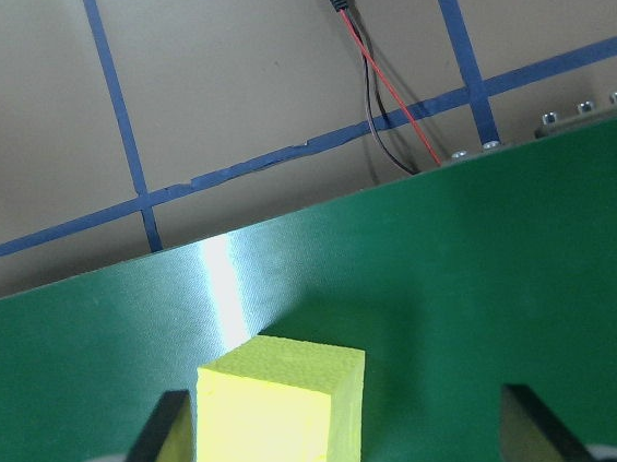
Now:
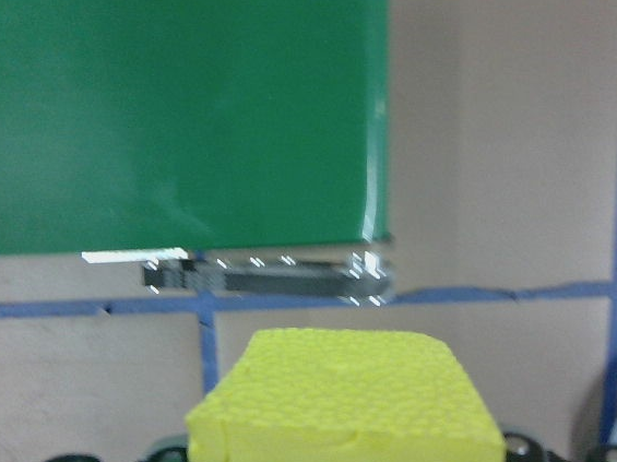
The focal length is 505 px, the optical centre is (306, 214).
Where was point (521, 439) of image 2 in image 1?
on the gripper
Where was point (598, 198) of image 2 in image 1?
out of view
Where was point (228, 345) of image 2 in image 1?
out of view
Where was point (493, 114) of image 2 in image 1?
out of view
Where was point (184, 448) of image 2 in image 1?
on the gripper
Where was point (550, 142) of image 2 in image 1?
out of view
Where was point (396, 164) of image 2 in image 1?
out of view
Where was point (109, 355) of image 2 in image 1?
out of view
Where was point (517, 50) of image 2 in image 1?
out of view
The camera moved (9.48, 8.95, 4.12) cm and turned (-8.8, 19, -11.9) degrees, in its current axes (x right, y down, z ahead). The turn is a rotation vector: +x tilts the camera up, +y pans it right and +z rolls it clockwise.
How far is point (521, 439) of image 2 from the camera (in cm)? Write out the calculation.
Same point in image 1: it moves with the camera, so can't triangulate
Depth ≈ 11.1 cm
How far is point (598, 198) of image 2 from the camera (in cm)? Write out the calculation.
Same point in image 1: out of view, so can't triangulate
Depth ≈ 28.5 cm
